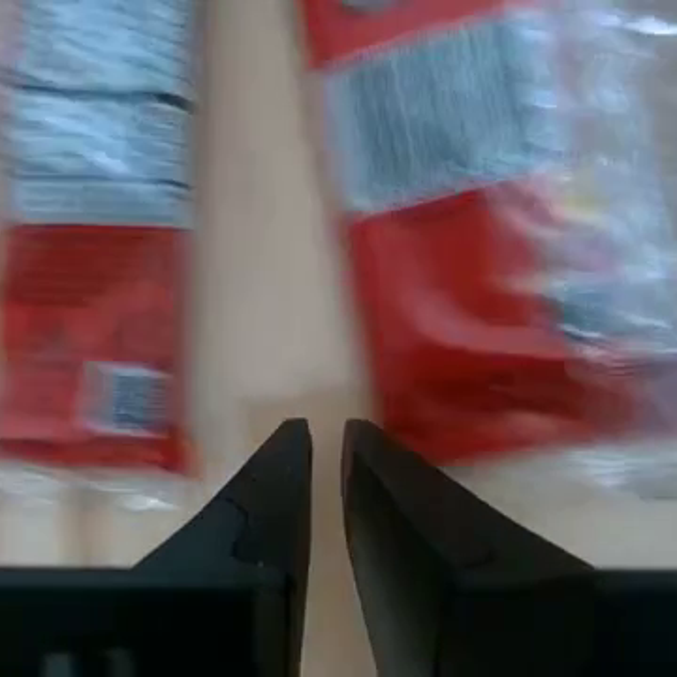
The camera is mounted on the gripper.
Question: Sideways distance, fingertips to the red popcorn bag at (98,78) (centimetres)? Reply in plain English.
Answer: Lining my fingers up with the red popcorn bag at (98,78) takes a sideways move of 4.7 cm to the left.

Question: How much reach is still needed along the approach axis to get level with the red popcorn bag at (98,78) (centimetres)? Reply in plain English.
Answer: The along-axis distance from the fingertips to the red popcorn bag at (98,78) works out to 4.5 cm.

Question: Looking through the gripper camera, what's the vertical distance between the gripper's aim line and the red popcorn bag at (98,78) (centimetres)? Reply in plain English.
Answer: Viewed through the wrist-mounted camera, the red popcorn bag at (98,78) is displaced vertically from the gripper's boresight by 6.3 cm up.

